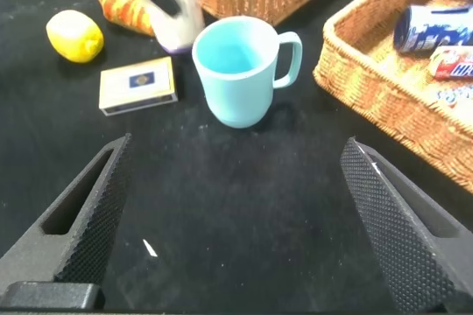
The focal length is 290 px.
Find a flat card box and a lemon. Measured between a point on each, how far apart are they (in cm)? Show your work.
Flat card box: at (137, 85), depth ~ 36.2 cm
Lemon: at (74, 35), depth ~ 37.6 cm
Difference across the image ~ 11.4 cm
Depth difference = 37.6 - 36.2 = 1.4 cm
Total distance = sqrt(difference across the image**2 + depth difference**2) = sqrt(11.4**2 + 1.4**2) = 11.5 cm
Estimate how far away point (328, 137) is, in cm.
31.4
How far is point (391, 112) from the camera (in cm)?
28.7
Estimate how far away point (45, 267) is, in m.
0.067
